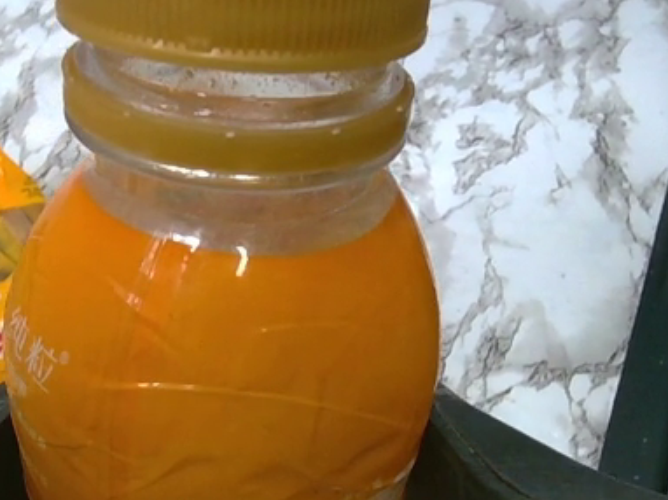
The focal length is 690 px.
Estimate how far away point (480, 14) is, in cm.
53.5
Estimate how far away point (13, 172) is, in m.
0.353
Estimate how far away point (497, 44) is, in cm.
51.1
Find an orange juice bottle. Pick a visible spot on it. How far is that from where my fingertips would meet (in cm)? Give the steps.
Where the fingertips would meet: pixel (225, 367), depth ≈ 14.9 cm
Orange juice bottle: pixel (224, 429), depth ≈ 7.6 cm
Forward = object depth - fingertip depth = 7.6 - 14.9 = -7.3 cm
Right of the fingertips ≈ 0.3 cm
Down from the fingertips ≈ -0.2 cm
Distance = √(forward² + right² + down²) = √((-7.3)² + 0.3² + (-0.2)²) = 7.3 cm
